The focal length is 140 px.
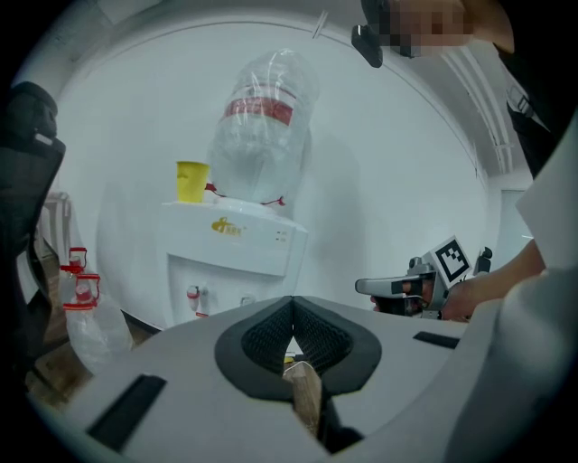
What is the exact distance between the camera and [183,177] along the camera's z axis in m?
0.204

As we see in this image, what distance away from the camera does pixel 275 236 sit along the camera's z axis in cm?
24.4

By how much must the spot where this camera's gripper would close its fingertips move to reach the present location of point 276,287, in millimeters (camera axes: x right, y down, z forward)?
(-35, 65, 163)

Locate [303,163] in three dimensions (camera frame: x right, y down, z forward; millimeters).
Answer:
(58, -274, 520)

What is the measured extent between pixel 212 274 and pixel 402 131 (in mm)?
1139

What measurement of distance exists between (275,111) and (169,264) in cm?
40.4

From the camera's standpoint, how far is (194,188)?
21.9 cm

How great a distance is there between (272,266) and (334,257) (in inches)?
16.50

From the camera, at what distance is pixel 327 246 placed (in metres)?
0.580

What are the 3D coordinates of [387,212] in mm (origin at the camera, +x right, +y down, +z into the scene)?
(507, -96, 612)

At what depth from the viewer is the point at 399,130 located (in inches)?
22.41

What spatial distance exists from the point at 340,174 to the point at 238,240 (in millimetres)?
513

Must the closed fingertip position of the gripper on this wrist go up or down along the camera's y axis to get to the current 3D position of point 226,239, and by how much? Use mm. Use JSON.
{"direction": "up", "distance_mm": 38}

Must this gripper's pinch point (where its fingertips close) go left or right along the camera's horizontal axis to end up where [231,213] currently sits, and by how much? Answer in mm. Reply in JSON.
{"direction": "left", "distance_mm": 109}

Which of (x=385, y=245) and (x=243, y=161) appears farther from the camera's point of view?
(x=385, y=245)

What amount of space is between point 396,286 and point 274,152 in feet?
1.145

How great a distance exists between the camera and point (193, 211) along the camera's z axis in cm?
21.3

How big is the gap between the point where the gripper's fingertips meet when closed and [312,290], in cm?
54.6

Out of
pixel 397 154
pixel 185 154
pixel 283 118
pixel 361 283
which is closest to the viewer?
pixel 361 283

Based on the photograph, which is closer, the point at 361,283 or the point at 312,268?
the point at 361,283

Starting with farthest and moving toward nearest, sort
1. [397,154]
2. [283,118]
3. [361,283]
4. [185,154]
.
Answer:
[397,154]
[185,154]
[283,118]
[361,283]

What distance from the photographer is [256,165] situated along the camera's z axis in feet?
0.929

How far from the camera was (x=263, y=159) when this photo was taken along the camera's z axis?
28.1 cm

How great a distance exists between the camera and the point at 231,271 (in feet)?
0.888

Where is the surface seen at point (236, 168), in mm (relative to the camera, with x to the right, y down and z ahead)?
(-119, -139, 278)

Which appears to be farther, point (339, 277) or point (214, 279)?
point (339, 277)

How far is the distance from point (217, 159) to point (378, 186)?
685 millimetres
